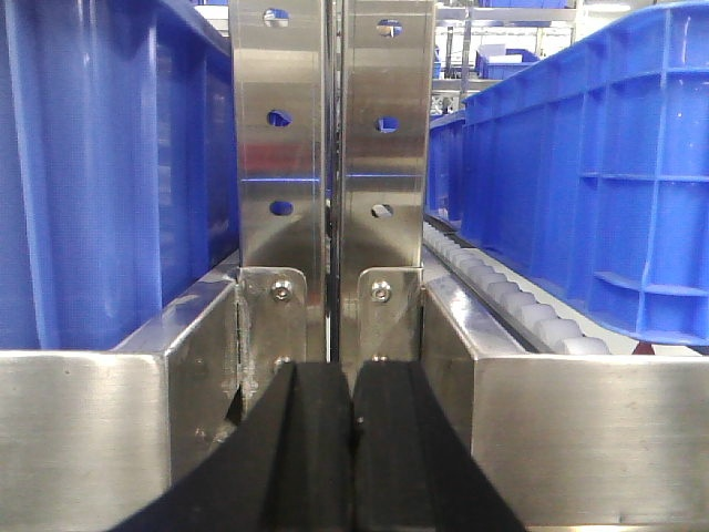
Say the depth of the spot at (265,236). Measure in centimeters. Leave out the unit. 29.8
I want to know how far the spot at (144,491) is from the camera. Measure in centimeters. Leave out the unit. 19.1
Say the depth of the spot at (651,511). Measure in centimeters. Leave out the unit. 20.3
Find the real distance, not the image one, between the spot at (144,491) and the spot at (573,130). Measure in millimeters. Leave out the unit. 291
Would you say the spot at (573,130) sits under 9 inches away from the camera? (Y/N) N
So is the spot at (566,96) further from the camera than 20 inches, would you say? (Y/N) N
